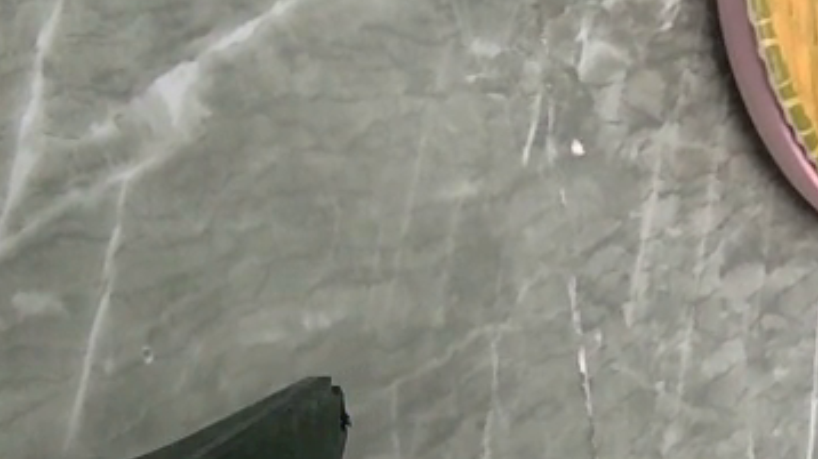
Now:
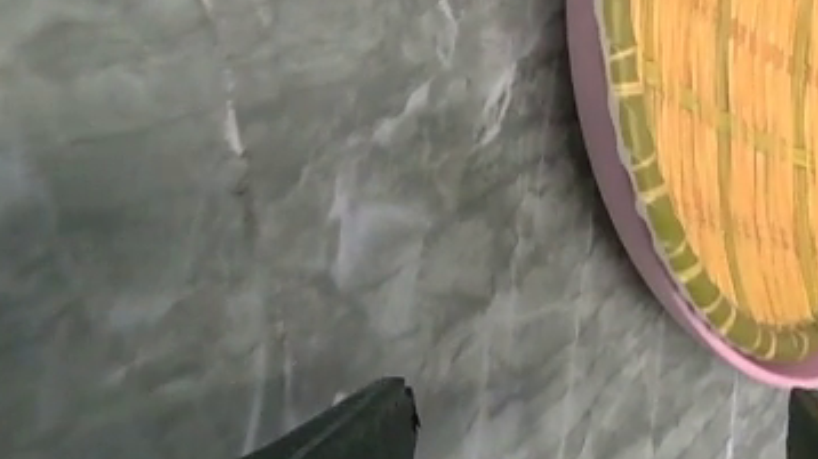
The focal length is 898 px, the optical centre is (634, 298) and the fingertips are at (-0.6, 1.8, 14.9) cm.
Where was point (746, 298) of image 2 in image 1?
out of view
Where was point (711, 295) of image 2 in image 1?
[806, 125]
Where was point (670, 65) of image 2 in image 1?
out of view
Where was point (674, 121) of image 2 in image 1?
[782, 25]
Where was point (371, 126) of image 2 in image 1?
out of view
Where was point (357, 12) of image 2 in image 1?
out of view
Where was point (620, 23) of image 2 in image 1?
out of view
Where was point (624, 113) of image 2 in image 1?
out of view
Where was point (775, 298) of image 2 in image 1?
out of view
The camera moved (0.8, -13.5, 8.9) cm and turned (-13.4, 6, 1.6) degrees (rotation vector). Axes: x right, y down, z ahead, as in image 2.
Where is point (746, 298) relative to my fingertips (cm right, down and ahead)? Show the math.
In image 1: out of view, so can't triangulate
Estimated depth ~ 23.5 cm
Right of the camera = (x - centre x) * depth / focal length = (746 - 634) * 23.5 / 898 = 2.9 cm
Down from the camera = (y - centre y) * depth / focal length = (298 - 298) * 23.5 / 898 = 0.0 cm
Offset = (right, down, depth) - fingertips = (2.9, 0.0, 23.5) - (-0.6, 1.8, 14.9) = (3.5, -1.8, 8.6) cm
If I closed now, would that point be between the fingertips? no
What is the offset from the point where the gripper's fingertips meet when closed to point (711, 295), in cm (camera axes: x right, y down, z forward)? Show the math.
In image 1: (806, 125)
Lens distortion: small
Without the rotation = (806, 125) rotated by (13.4, -6, -1.6) degrees = (711, -107)
Shift in y = -107 - 295 = -402 px
Pixels from centre = -107 - 298 = -405 px
Depth = (focal length * move down - pixels from centre * move ahead) / shift = (898 * (-13.5) - (-405) * 8.9) / (-402) = (-12123 - (-3604.5)) / (-402) = -8518.5 / (-402) = 21.2 cm
Right of the camera = (x - centre x) * depth / focal length = (711 - 634) * 21.2 / 898 = 1.8 cm
Down from the camera = (y - centre y) * depth / focal length = (295 - 298) * 21.2 / 898 = -0.1 cm
Offset = (right, down, depth) - fingertips = (1.8, -0.1, 21.2) - (-0.6, 1.8, 14.9) = (2.4, -1.9, 6.3) cm
If I closed now, would that point be between the fingertips? no
